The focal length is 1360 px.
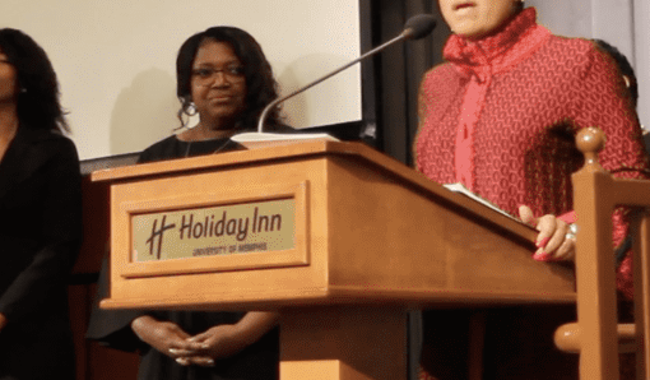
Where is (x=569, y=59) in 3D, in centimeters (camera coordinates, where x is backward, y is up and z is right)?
(-224, 22, 40)

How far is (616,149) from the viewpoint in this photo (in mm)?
2168

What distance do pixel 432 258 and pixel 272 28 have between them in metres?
1.96

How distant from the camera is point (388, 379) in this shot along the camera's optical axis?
181 cm

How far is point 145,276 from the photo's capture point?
1842 millimetres

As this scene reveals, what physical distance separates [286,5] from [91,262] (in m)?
1.24

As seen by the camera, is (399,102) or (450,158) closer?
(450,158)

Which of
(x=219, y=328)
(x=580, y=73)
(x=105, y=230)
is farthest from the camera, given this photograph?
(x=105, y=230)

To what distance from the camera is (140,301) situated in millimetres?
1842

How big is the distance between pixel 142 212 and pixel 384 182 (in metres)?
0.36

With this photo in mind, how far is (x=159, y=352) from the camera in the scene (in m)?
3.02

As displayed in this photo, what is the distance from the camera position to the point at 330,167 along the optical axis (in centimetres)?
165

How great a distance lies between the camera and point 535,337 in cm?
223

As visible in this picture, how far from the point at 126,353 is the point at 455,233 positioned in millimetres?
2630

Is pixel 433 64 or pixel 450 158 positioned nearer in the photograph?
pixel 450 158

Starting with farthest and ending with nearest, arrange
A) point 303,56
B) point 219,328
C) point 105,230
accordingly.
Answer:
point 105,230 > point 303,56 > point 219,328

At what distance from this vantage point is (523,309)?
7.34 ft

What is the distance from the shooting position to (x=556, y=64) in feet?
7.34

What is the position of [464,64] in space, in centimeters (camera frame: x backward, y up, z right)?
(-236, 22, 24)

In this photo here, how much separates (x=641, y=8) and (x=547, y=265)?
159cm

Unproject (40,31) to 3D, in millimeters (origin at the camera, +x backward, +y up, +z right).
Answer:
(-4171, 484, -868)

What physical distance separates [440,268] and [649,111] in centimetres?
167

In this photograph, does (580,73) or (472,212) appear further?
(580,73)
